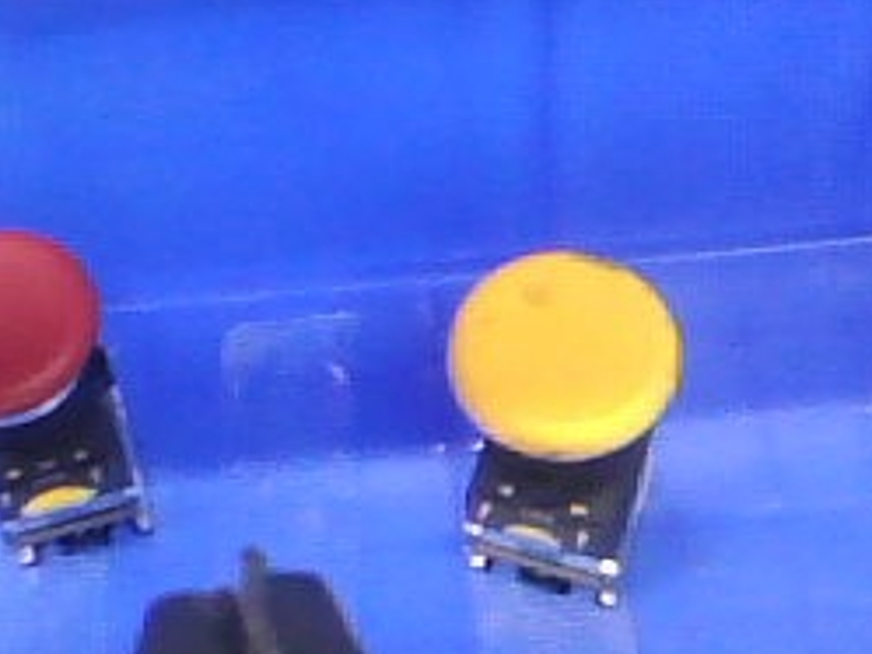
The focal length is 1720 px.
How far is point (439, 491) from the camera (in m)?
0.365
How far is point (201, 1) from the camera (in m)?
0.318
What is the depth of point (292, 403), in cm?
38.2
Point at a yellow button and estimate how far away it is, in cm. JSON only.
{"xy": [565, 340], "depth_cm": 29.2}
